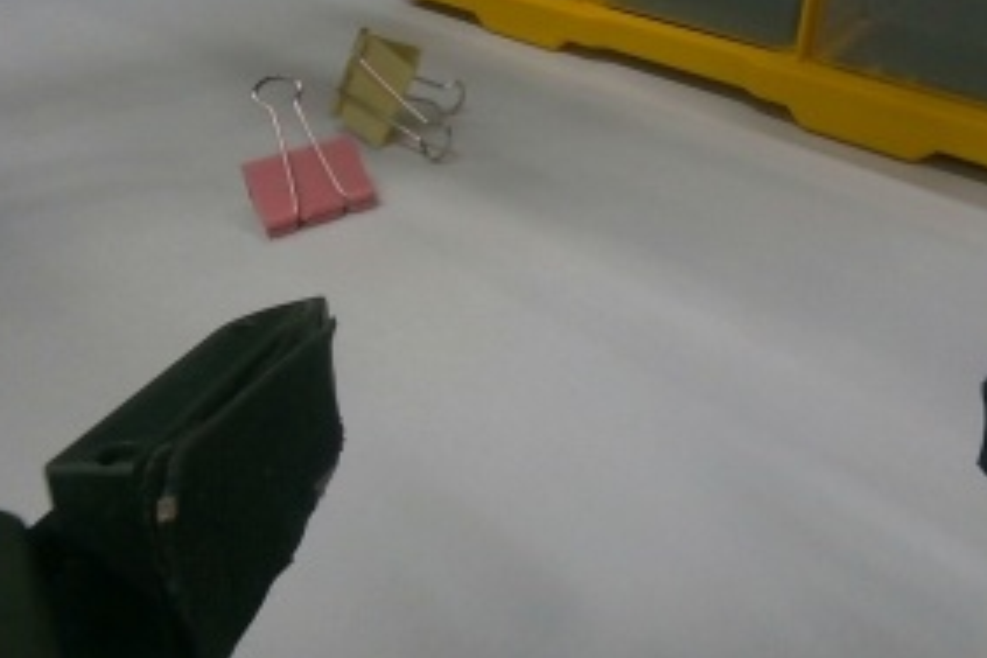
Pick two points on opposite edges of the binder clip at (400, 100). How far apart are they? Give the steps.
Physical span ≈ 4.2 cm
Endpoints: (384, 145), (418, 50)
Span in pixels = √((418 − 384)² + (145 − 50)²) = 101 px
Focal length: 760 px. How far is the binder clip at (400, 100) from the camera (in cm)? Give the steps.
Depth = focal length × physical span ÷ span in pixels = 760 × 4.2 ÷ 101 = 31.6 cm
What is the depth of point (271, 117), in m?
0.348
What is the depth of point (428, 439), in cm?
20.5
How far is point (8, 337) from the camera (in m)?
0.241
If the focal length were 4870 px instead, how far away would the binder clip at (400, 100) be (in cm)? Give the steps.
Depth = focal length × physical span ÷ span in pixels = 4870 × 4.2 ÷ 101 = 202.5 cm
